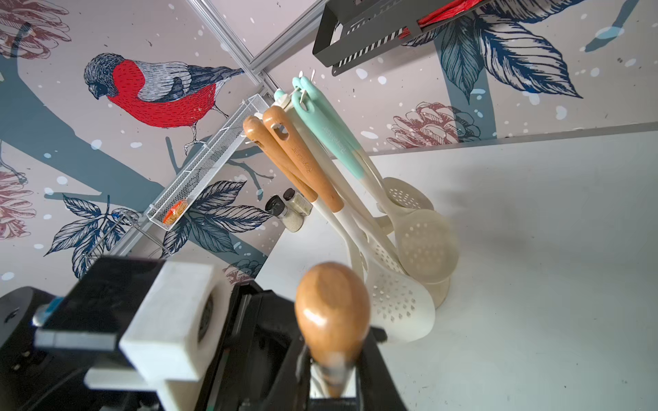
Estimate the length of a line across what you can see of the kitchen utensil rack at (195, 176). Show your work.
Actual size ≈ 44.8 cm
Edges: (154, 223), (263, 99)
Size in the image = sqrt((263 - 154)^2 + (223 - 99)^2) = 165 px
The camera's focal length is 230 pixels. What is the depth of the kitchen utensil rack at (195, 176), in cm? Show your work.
Depth = focal length * actual size / size in the image = 230 * 44.8 / 165 = 62.4 cm
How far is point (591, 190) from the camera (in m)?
0.385
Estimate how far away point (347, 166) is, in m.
0.259
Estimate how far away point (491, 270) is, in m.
0.403
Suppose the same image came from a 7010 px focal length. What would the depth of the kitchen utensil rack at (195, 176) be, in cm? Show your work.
Depth = focal length * actual size / size in the image = 7010 * 44.8 / 165 = 1903.3 cm
